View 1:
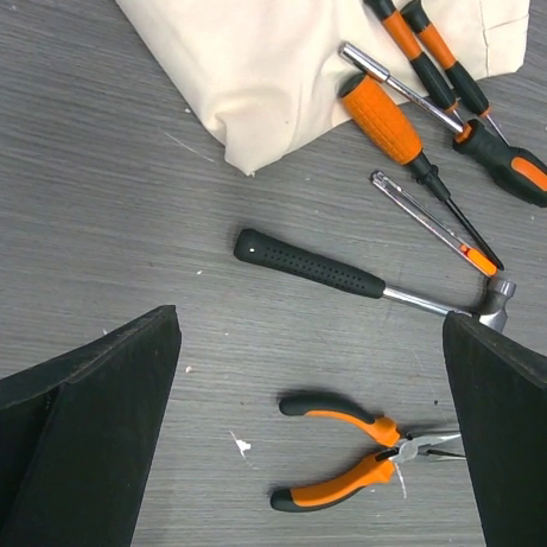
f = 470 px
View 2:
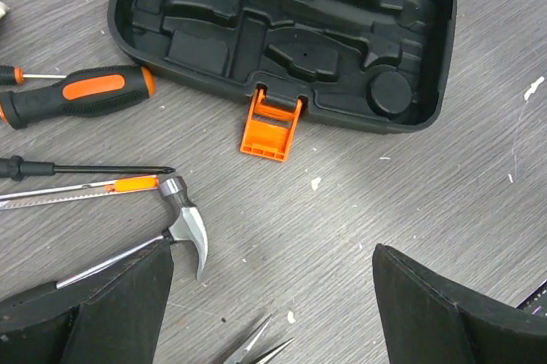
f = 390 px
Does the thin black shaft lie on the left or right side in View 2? Left
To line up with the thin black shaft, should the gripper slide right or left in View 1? Right
